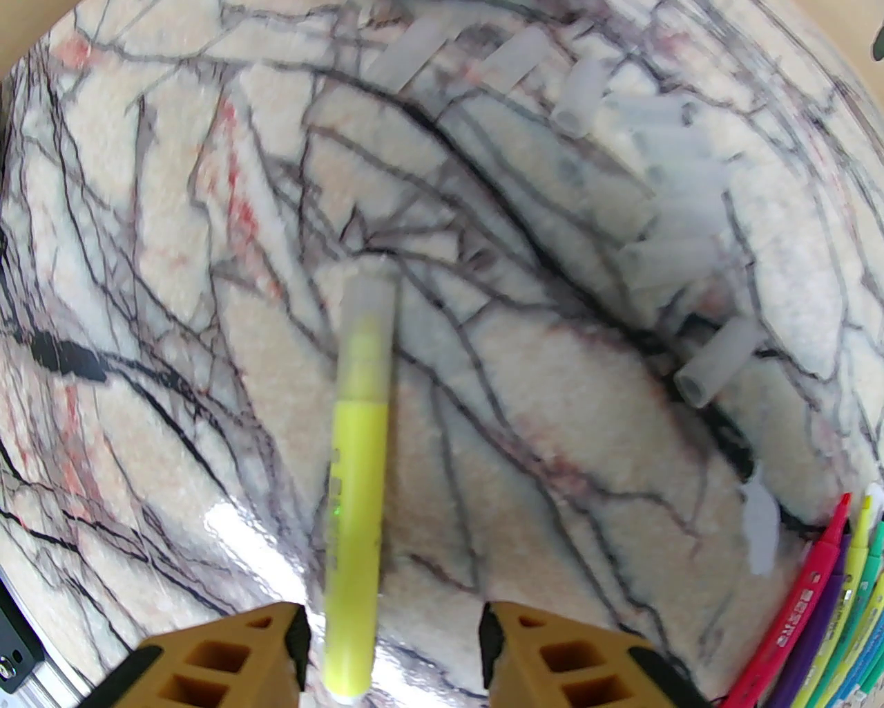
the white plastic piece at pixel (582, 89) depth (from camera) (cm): 15
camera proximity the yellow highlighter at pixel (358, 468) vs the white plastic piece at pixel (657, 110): yellow highlighter
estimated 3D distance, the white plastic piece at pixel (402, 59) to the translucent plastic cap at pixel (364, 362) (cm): 12
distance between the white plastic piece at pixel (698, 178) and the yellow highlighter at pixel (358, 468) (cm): 17
